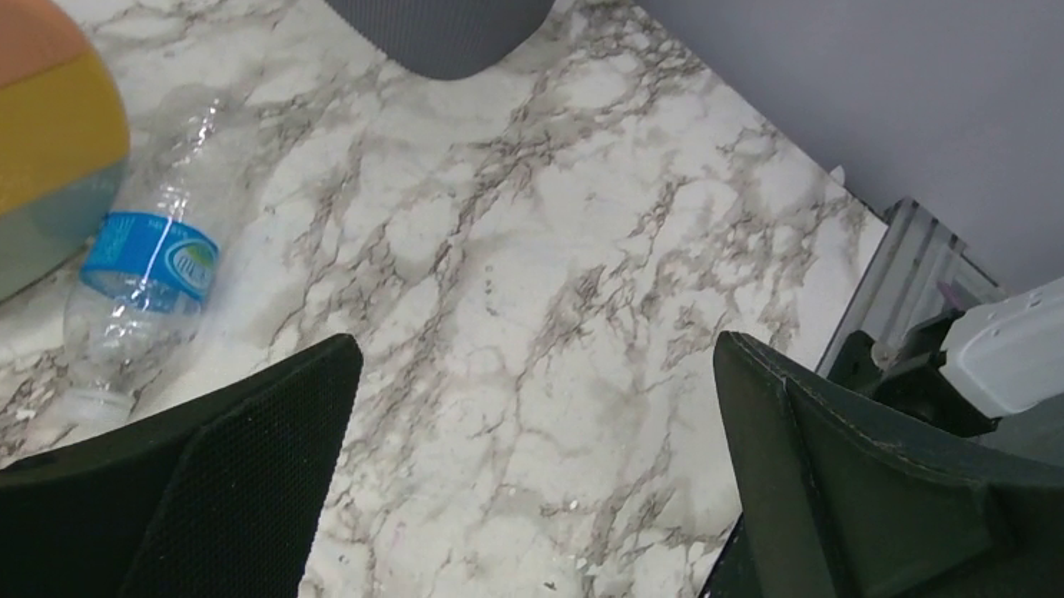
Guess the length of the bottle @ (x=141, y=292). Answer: About 9.8 inches
